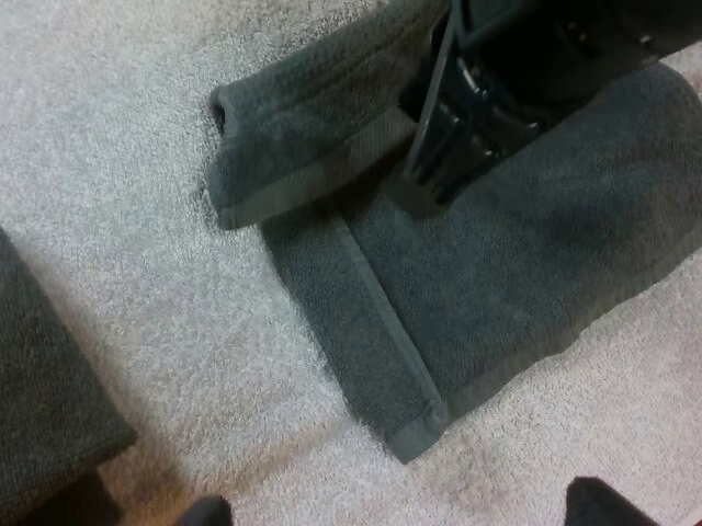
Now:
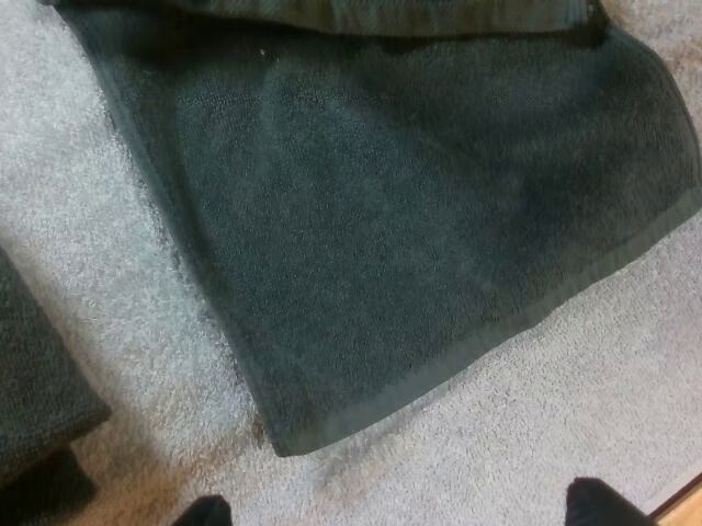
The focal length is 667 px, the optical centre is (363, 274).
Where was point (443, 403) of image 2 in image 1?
[465, 427]
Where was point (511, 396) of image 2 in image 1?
[534, 420]
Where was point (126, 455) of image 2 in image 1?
[152, 479]
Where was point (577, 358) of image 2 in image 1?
[600, 382]
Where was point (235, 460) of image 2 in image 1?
[258, 484]
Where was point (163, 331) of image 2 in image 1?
[188, 355]
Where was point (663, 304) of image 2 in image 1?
[686, 326]
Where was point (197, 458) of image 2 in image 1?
[221, 482]
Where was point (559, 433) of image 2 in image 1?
[584, 457]
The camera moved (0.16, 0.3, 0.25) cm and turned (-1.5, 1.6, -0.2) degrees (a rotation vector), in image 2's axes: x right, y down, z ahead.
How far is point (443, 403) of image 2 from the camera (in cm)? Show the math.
Match in image 1: (465, 427)
Lens distortion: small
With the camera's turn undone = (465, 427) rotated by (1.5, -1.6, 0.2) degrees = (445, 408)
Shift in y = 408 - 403 = 5 px, too small to triangulate
Estimated depth ≈ 32.4 cm
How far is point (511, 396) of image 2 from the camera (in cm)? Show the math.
Match in image 1: (534, 420)
Lens distortion: small
With the camera's turn undone = (534, 420) rotated by (1.5, -1.6, 0.2) degrees = (513, 401)
Shift in y = 401 - 396 = 5 px, too small to triangulate
Estimated depth ≈ 33.1 cm
